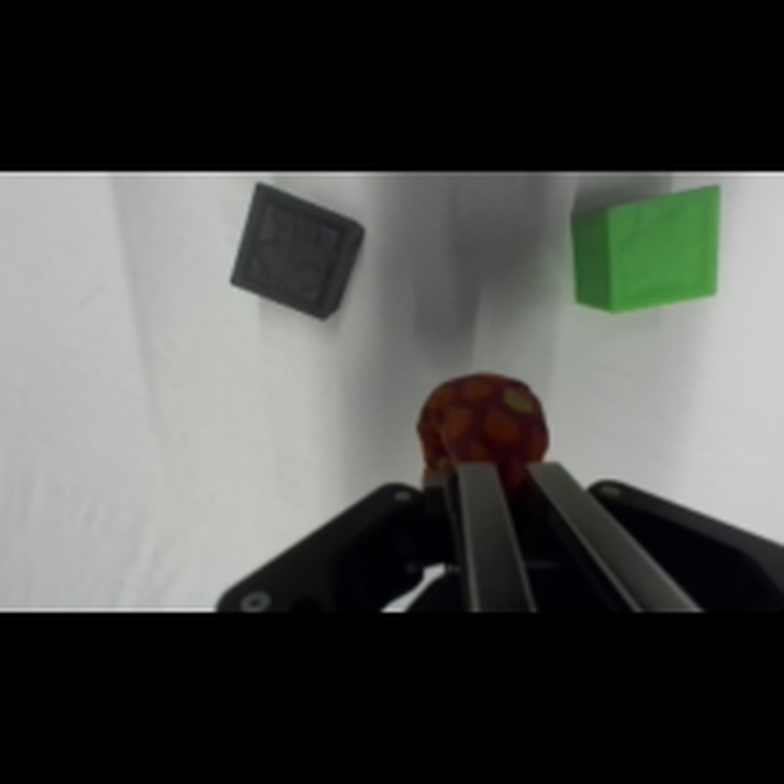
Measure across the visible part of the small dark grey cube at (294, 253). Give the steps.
Physical size ≈ 5.3 cm
Endpoints: (277, 299), (314, 205)
Size in the image = √((314 − 277)² + (299 − 205)²) = 101 px
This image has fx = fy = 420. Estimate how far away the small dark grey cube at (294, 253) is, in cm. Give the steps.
Distance from the camera = focal length × physical size / size in the image = 420 × 5.3 / 101 = 22.0 cm
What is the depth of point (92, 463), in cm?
32.2
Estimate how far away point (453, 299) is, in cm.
28.2
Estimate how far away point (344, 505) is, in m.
0.33
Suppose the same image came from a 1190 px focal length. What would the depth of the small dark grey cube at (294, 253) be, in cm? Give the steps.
Distance from the camera = focal length × physical size / size in the image = 1190 × 5.3 / 101 = 62.4 cm
